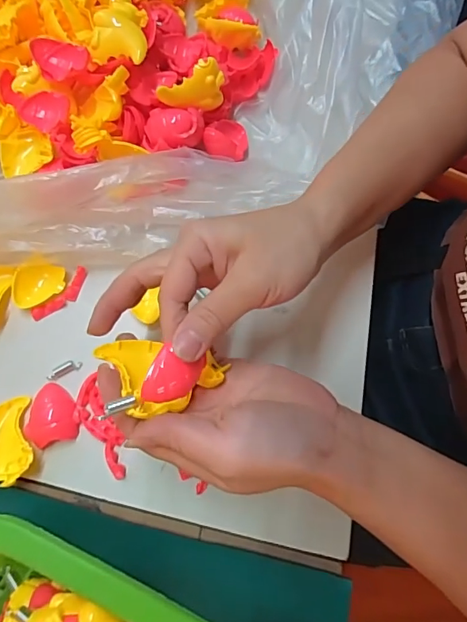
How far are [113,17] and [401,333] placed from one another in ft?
1.232

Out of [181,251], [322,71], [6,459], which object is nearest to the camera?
[181,251]

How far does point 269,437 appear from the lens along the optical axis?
0.228 metres

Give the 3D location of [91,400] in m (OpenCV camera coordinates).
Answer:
(-0.112, 0.066, 0.344)

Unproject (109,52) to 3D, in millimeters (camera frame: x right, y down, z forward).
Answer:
(-108, -226, 337)

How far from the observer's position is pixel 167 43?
0.386m

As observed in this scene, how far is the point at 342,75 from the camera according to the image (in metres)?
0.369

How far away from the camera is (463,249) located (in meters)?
0.304

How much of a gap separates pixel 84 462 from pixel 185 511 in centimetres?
8.2

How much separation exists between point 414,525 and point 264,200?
23.6cm

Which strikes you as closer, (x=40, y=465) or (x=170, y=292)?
(x=170, y=292)

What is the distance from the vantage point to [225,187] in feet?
1.139

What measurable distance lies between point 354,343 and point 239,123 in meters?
0.237

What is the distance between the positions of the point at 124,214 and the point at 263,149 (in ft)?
0.512

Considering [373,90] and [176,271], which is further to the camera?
[373,90]

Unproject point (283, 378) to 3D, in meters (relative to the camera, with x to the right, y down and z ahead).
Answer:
(0.029, 0.037, 0.268)

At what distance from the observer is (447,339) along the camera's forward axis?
0.349 meters

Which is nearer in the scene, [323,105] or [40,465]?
[40,465]

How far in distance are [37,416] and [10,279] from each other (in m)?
0.114

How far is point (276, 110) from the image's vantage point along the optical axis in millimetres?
406

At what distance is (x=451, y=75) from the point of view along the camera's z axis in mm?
297

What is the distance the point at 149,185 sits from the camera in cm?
32.0

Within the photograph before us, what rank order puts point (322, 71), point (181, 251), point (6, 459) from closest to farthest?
point (181, 251) → point (6, 459) → point (322, 71)
